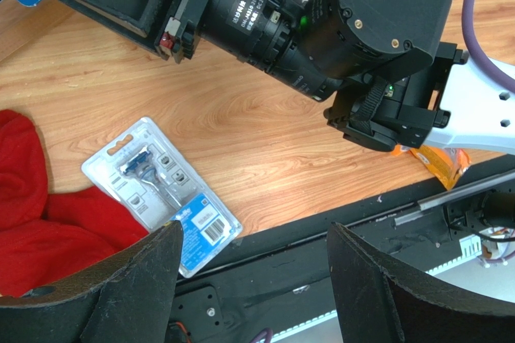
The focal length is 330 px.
Which side of the red cloth at pixel 14,236 do I nudge, left or right, so it ends up closer to the middle of the image?
(A) right
(B) left
Answer:
B
Are both of these false from the camera's view: 'the blister pack at pixel 139,170 is left of the gripper' and 'the gripper is right of the blister pack at pixel 139,170'?
(A) yes
(B) no
Answer:
B
